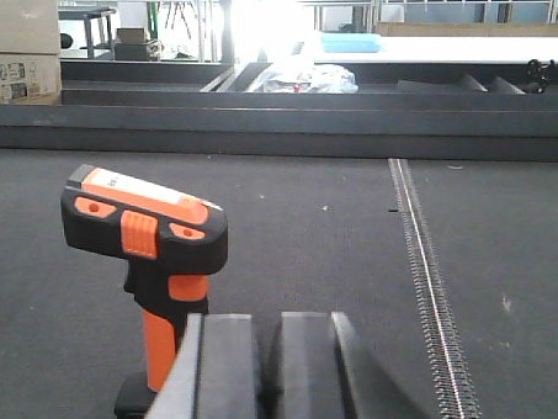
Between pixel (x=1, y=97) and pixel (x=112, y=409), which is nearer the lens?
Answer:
Pixel (x=112, y=409).
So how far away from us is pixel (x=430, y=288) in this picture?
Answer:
Around 61.9cm.
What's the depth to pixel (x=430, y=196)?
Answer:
Around 83.9cm.
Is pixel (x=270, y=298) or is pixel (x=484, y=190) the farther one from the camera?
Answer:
Pixel (x=484, y=190).
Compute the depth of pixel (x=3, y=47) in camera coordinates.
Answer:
Around 105.7cm.
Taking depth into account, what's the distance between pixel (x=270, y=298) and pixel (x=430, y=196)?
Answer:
Around 33.6cm.
